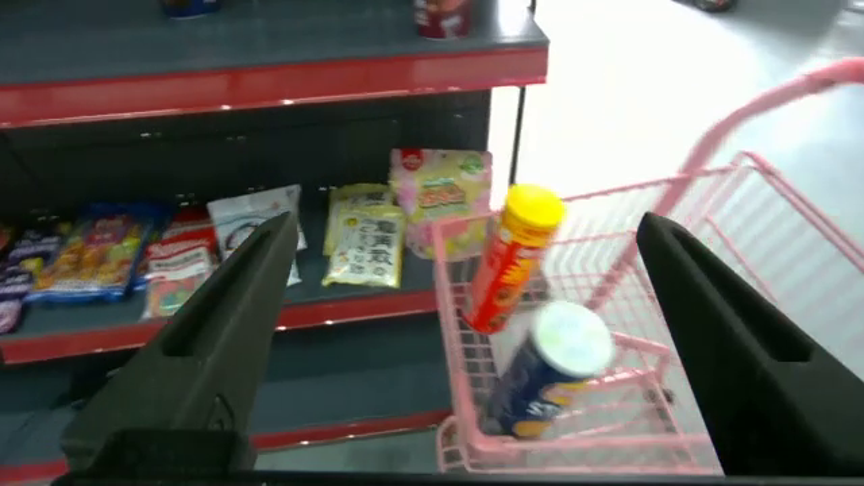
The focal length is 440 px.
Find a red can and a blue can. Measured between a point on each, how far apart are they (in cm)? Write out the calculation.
Red can: pixel (510, 259), depth ≈ 48.7 cm
Blue can: pixel (548, 371), depth ≈ 33.3 cm
Difference in the image plane ≈ 8.0 cm
Depth difference = 48.7 − 33.3 = 15.4 cm
Distance = √(difference in the image plane² + depth difference²) = √(8.0² + 15.4²) = 17.4 cm
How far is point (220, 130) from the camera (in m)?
0.827
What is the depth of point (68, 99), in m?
0.452
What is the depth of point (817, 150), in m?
2.015
